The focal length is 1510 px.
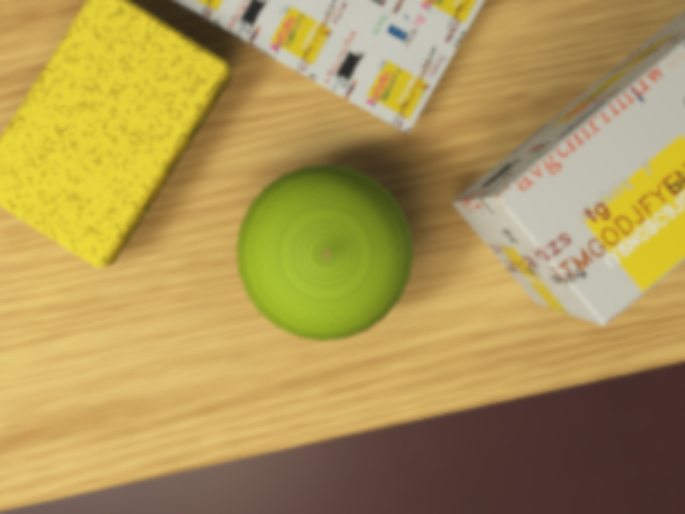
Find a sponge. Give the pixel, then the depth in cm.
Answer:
[102, 126], 65.8 cm

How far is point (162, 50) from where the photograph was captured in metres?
0.658

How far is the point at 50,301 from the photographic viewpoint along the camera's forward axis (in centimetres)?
69.6

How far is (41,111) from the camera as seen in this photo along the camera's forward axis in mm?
657

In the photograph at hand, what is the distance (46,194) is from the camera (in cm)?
65.8

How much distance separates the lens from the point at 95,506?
136.7cm

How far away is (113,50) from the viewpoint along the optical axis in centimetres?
65.7
